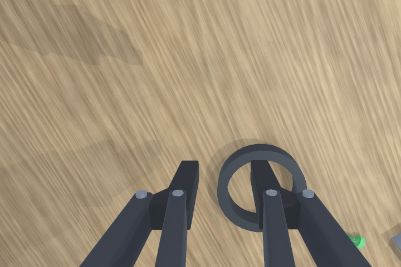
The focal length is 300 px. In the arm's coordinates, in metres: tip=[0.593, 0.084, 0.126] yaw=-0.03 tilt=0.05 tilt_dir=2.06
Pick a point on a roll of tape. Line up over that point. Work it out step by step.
Roll of tape: at (241, 159)
Spot straight below the gripper: (228, 111)
Gap right in the image ≈ 0.014 m
Gap up in the image ≈ -0.047 m
Image right, in the arm's axes = (cos(yaw), sin(yaw)) = (cos(-0.03), sin(-0.03)) = (1.000, -0.030)
Image up, in the arm's axes = (-sin(yaw), cos(yaw)) = (0.030, 1.000)
Move = gap right · image right + gap up · image up = 0.014 · (1.000, -0.030) + (-0.047) · (0.030, 1.000) = (0.013, -0.047) m
Goal = tip + move = (0.593, 0.084) + (0.013, -0.047) = (0.606, 0.037) m
Length of the move = √(0.013² + (-0.047)²) = 0.049 m
Lined up already (within 0.02 m)? 0.049 ≥ 0.02, so no
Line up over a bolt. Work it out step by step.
Bolt: at (357, 241)
Spot straight below the gripper: (228, 111)
Gap right in the image ≈ 0.153 m
Gap up in the image ≈ -0.154 m
Image right, in the arm's axes = (cos(yaw), sin(yaw)) = (cos(-0.03), sin(-0.03)) = (1.000, -0.030)
Image up, in the arm's axes = (-sin(yaw), cos(yaw)) = (0.030, 1.000)
Move = gap right · image right + gap up · image up = 0.153 · (1.000, -0.030) + (-0.154) · (0.030, 1.000) = (0.148, -0.159) m
Goal = tip + move = (0.593, 0.084) + (0.148, -0.159) = (0.741, -0.075) m
Length of the move = √(0.148² + (-0.159)²) = 0.217 m
Lined up already (within 0.02 m)? 0.217 ≥ 0.02, so no
